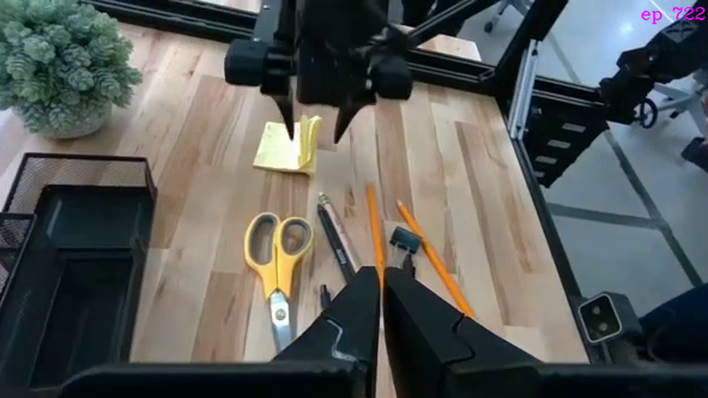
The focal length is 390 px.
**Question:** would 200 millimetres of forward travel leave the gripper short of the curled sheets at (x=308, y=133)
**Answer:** yep

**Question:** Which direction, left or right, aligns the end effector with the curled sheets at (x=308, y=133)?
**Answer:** left

